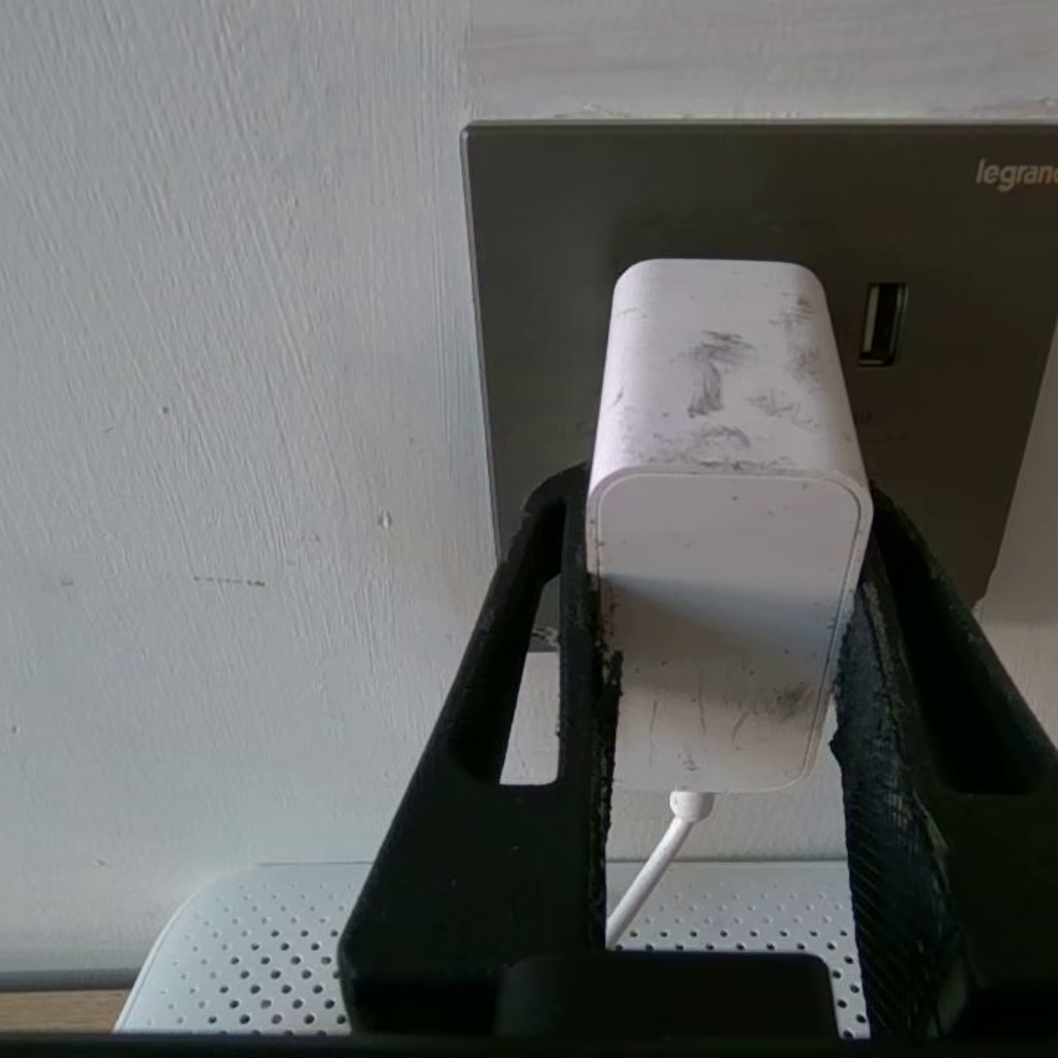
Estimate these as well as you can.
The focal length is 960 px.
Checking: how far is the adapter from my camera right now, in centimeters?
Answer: 10 centimeters
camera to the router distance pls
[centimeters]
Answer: 20 centimeters
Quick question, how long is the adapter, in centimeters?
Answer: 7 centimeters
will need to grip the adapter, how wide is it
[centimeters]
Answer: 3 centimeters
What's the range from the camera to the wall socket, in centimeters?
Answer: 14 centimeters
